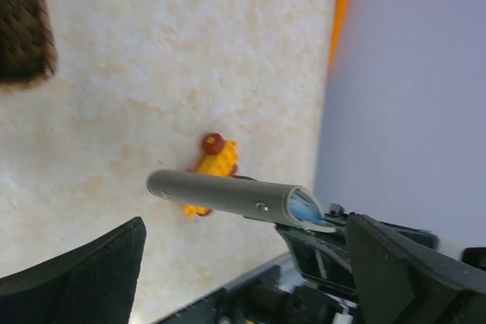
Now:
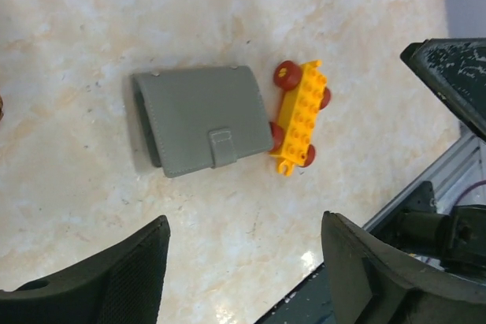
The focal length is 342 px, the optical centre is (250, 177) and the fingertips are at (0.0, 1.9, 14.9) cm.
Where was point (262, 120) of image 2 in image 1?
[184, 166]
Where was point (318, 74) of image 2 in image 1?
[234, 151]
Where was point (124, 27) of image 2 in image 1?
[120, 58]
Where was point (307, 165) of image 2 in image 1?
[203, 217]
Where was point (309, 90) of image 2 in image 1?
[224, 160]
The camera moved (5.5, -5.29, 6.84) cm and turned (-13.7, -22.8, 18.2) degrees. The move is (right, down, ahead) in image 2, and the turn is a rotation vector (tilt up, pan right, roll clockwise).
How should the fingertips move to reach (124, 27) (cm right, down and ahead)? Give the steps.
In image 1: (120, 58)
Lens distortion: small
With the camera's turn undone = (120, 58) rotated by (13.7, 22.8, -18.2) degrees = (211, 1)
Parallax in x = 211 - 124 = 87 px
Pixels from centre = 211 - 250 = -39 px
Depth = (focal length * move right - pixels from centre * move ahead) / parallax = (342 * 5.5 - (-39) * 6.84) / 87 = (1881 - (-266.76)) / 87 = 2147.76 / 87 = 24.7 cm
Right of the camera ~ -9.2 cm
Down from the camera ~ -11.0 cm
From the fingertips = (right, down, depth) - fingertips = (-9.2, -11.0, 24.7) - (0.0, 1.9, 14.9) = (-9.2, -12.9, 9.8) cm
Would the fingertips close on that exact spot? no
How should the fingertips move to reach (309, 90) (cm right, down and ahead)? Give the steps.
In image 1: (224, 160)
Lens distortion: small
With the camera's turn undone = (224, 160) rotated by (13.7, 22.8, -18.2) degrees = (346, 60)
Parallax in x = 346 - 309 = 37 px
Pixels from centre = 346 - 250 = 96 px
Depth = (focal length * move right - pixels from centre * move ahead) / parallax = (342 * 5.5 - 96 * 6.84) / 37 = (1881 - 656.64) / 37 = 1224.36 / 37 = 33.1 cm
Right of the camera = (x - centre x) * depth / focal length = (309 - 250) * 33.1 / 342 = 5.7 cm
Down from the camera = (y - centre y) * depth / focal length = (90 - 177) * 33.1 / 342 = -8.4 cm
From the fingertips = (right, down, depth) - fingertips = (5.7, -8.4, 33.1) - (0.0, 1.9, 14.9) = (5.7, -10.3, 18.2) cm
Would the fingertips close on that exact spot? no
